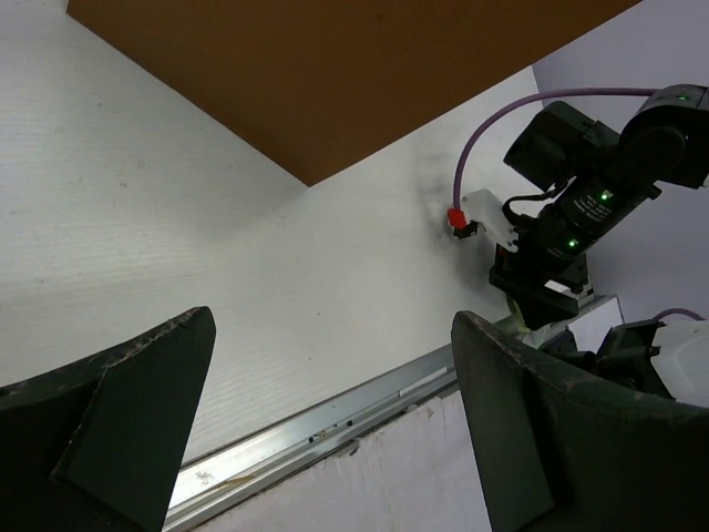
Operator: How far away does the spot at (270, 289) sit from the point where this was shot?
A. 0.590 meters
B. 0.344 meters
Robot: B
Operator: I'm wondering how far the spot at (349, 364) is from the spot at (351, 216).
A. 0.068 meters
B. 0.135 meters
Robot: B
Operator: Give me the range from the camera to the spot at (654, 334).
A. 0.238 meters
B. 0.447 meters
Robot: B
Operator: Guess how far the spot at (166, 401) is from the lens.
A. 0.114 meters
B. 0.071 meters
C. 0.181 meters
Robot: A
